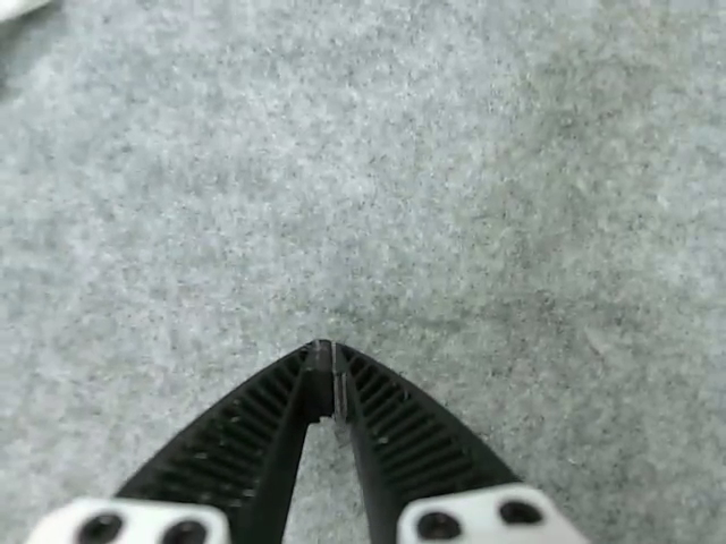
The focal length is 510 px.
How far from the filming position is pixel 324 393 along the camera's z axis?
0.116m

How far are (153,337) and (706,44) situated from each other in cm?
18.1

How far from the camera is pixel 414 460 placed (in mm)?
90

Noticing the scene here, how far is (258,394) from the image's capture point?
0.349ft

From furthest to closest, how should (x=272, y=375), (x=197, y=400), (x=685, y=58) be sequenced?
(x=685, y=58)
(x=197, y=400)
(x=272, y=375)

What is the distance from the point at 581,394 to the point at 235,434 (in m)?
0.095

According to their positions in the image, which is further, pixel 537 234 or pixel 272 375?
pixel 537 234

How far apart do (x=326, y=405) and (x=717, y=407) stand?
0.110 m

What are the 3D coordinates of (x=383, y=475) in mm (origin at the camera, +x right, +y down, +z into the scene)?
(6, 35, 88)

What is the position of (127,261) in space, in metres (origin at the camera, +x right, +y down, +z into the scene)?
(-0.058, -0.002, 0.135)

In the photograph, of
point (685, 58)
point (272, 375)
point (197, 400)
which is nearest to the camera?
point (272, 375)

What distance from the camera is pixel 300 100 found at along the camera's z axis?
0.471 feet

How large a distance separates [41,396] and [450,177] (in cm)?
12.1

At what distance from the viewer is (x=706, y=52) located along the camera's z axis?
15.5 cm

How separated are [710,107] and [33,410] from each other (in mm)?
205

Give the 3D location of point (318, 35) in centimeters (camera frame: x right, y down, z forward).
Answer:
(-0.9, -6.5, 14.6)

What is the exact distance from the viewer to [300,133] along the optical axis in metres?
0.142

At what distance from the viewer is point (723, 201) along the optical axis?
149mm

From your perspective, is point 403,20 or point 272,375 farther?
point 403,20

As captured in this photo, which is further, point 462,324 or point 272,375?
point 462,324

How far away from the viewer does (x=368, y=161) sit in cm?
14.3

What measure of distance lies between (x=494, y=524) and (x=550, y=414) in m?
0.074

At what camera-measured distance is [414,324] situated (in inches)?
5.45
